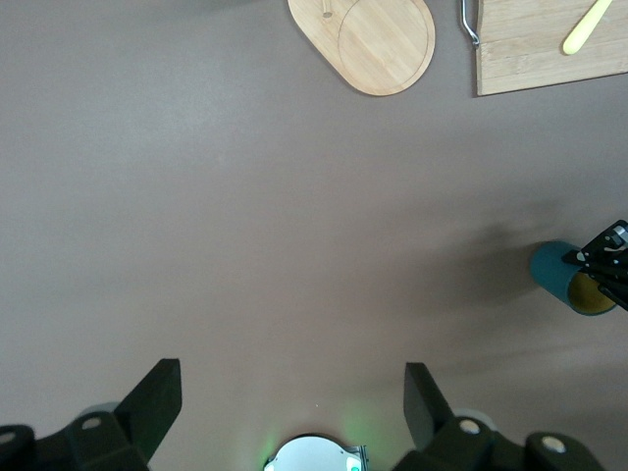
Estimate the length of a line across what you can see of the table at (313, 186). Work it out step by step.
Actual size ≈ 65.0 cm
Edges: (313, 48), (313, 431)
Size in pixels = 431 - 48 = 383 px
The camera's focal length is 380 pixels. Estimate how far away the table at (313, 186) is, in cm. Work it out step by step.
Depth = focal length · actual size / size in pixels = 380 · 65.0 / 383 = 64.5 cm
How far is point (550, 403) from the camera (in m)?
0.681
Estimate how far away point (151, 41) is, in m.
0.520
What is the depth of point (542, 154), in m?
0.553
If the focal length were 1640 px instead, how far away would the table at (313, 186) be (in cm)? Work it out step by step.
Depth = focal length · actual size / size in pixels = 1640 · 65.0 / 383 = 278.3 cm
